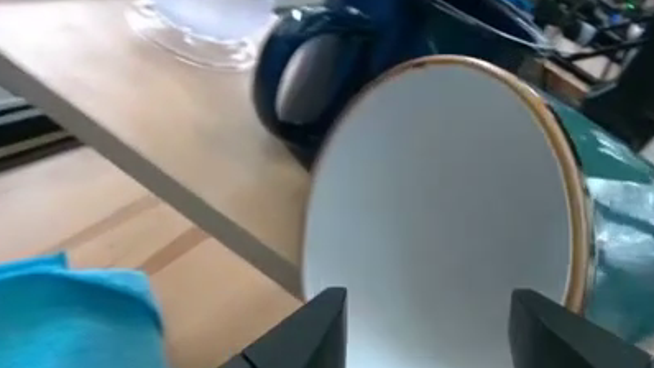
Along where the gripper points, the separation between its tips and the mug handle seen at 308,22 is 4 in.
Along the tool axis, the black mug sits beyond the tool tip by 4 in.
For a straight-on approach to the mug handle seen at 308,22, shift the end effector 2 in left and 2 in up.
